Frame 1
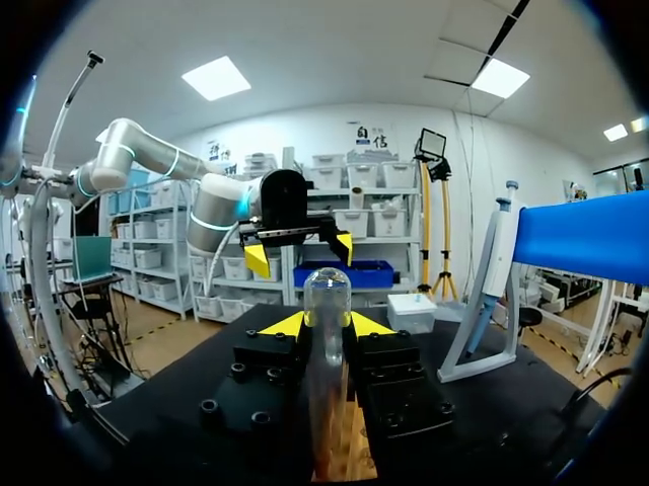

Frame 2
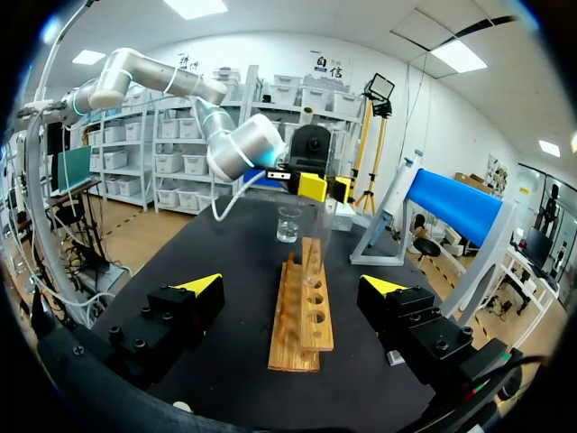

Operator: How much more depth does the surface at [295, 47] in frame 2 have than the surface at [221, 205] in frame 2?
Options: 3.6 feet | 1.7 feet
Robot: 3.6 feet
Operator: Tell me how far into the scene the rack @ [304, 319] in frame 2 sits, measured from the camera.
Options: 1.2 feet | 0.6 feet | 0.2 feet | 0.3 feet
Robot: 0.6 feet
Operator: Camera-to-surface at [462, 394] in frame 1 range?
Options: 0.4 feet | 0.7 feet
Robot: 0.7 feet
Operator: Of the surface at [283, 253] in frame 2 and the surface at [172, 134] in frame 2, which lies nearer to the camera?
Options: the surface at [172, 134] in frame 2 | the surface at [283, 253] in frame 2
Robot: the surface at [283, 253] in frame 2
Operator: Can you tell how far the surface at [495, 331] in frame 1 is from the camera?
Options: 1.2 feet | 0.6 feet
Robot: 1.2 feet
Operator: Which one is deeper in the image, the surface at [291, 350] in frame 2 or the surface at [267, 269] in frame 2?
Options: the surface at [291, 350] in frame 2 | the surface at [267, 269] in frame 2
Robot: the surface at [267, 269] in frame 2
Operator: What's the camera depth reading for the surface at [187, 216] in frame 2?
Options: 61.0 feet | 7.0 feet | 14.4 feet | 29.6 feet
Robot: 7.0 feet
